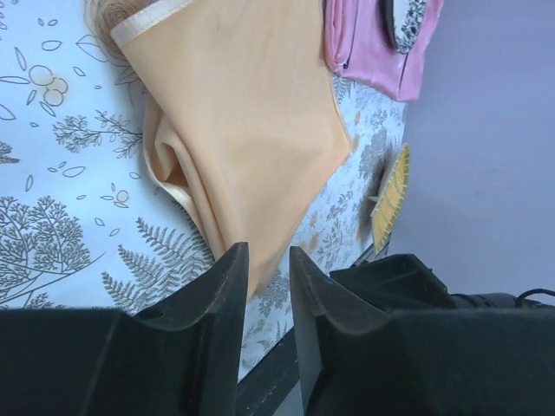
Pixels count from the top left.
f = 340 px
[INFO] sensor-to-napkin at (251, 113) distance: 28.2 cm
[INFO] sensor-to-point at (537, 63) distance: 65.5 cm
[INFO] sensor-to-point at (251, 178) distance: 30.2 cm
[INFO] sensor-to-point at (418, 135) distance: 79.8 cm
